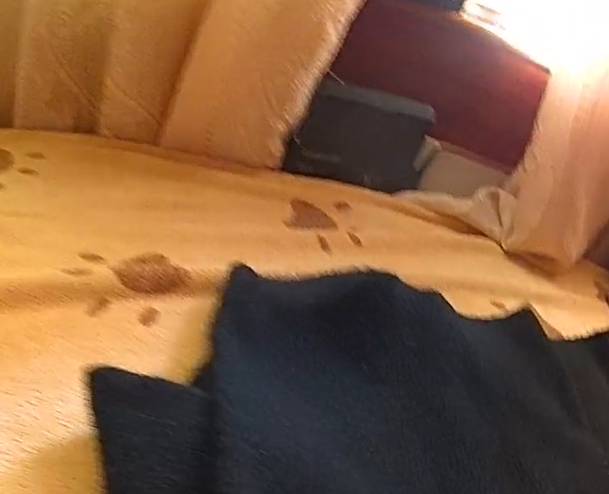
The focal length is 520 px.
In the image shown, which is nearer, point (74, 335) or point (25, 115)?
point (74, 335)

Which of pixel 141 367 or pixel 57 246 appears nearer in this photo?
pixel 141 367

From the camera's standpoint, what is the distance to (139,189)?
1.090 ft

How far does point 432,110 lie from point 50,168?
284 mm

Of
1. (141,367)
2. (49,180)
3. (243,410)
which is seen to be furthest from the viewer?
(49,180)

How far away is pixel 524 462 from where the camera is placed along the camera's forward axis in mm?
199

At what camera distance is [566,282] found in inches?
16.39

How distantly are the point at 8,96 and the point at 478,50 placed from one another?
14.12 inches

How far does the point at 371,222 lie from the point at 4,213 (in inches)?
9.83

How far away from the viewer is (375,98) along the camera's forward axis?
1.238 feet

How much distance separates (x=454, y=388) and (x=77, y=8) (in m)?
0.332

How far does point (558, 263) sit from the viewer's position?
41.4cm

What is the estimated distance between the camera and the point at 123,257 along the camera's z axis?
27.3 cm

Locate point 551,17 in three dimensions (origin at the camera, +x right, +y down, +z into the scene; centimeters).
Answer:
(19.0, -19.1, 34.8)

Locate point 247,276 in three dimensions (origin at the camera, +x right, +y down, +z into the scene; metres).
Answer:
(-0.029, 0.015, 0.262)

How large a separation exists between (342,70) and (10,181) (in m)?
0.246

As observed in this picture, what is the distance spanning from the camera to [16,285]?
0.232 metres

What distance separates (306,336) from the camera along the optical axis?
0.784ft

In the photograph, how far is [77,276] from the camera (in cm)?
24.4

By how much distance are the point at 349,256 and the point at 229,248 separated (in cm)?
7.9

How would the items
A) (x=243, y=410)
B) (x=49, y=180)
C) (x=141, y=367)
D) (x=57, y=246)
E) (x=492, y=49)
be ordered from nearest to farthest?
1. (x=243, y=410)
2. (x=141, y=367)
3. (x=57, y=246)
4. (x=49, y=180)
5. (x=492, y=49)

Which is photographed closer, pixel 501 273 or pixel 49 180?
pixel 49 180

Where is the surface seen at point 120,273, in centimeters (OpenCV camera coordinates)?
(-9.4, 1.1, 25.4)
